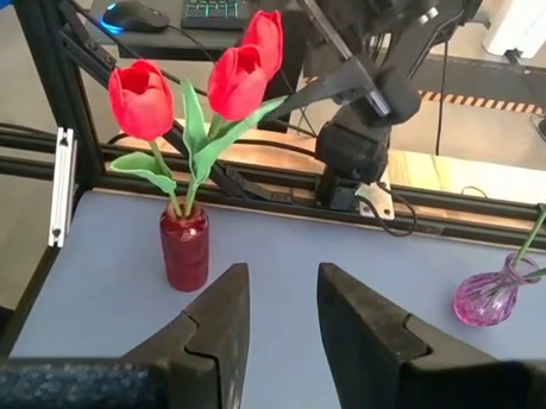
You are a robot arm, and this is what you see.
Operator: Which of the red vase or the leaf located at (138, 164) is the shorter distance from the camera?
Robot: leaf
Operator: Planning a pinch grasp on the flower located at (238, 79): how wide is it? [m] Roughly is fine. Leave out the unit.
Robot: 0.04
Operator: How far from the leaf located at (138, 164) is the red vase located at (183, 231)? [m] Roughly is fine. Leave out the unit.
Robot: 0.10
